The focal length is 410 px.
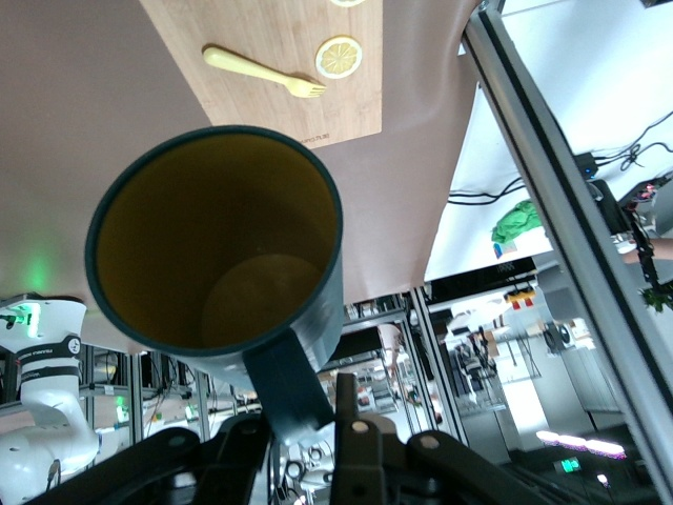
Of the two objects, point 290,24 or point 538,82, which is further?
point 538,82

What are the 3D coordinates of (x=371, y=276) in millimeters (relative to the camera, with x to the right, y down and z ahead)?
(107, 64, 1371)

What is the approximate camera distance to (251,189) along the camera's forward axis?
0.174 meters

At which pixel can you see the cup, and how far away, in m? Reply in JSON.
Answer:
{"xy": [216, 242], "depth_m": 0.193}

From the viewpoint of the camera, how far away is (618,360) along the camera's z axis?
0.344 metres

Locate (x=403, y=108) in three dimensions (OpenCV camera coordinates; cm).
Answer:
(9.7, -22.7, 62.3)

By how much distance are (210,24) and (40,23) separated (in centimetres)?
16.1

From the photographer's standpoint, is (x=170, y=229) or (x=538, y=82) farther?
(x=538, y=82)

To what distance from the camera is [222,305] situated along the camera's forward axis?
0.688ft

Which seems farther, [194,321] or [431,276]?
[431,276]

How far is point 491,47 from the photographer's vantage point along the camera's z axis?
0.474 metres

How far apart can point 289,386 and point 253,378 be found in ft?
0.035

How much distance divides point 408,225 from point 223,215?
0.905 metres

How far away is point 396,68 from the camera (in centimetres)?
54.4

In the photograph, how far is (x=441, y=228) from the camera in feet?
3.691

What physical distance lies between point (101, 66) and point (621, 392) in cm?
61.8

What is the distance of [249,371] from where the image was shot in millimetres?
118

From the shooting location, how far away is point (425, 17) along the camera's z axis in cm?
47.6
